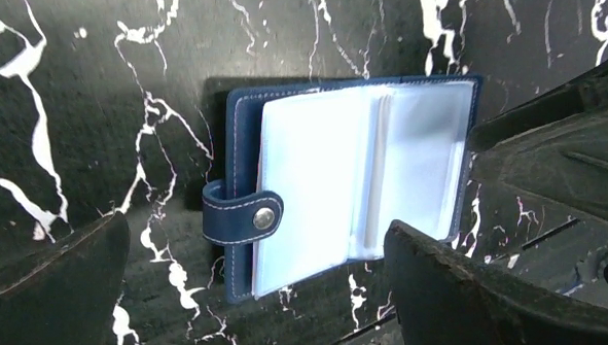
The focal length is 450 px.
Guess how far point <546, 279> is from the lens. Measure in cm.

Around 38.1 centimeters.

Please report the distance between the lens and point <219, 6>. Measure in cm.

It's about 18.1 centimeters away.

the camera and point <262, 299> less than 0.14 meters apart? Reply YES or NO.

NO

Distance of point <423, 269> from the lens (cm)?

That's 11.3 centimeters.

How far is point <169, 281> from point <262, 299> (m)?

About 0.055 meters apart.

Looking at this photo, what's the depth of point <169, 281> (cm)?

Depth: 21.0 centimeters.

